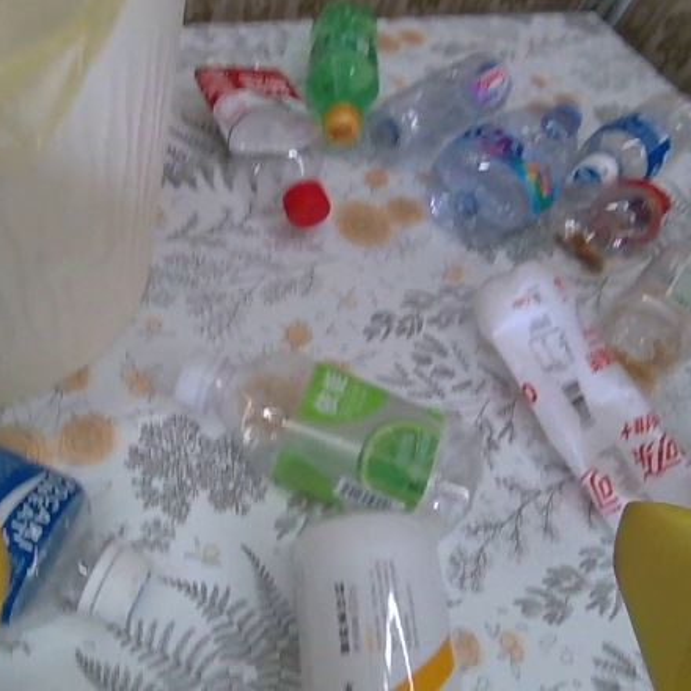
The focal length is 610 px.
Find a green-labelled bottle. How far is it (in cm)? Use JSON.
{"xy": [343, 77], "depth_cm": 49.2}
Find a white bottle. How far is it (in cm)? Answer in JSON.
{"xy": [368, 589], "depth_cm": 24.7}
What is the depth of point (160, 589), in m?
0.295
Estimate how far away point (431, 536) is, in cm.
27.9
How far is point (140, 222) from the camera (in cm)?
30.4
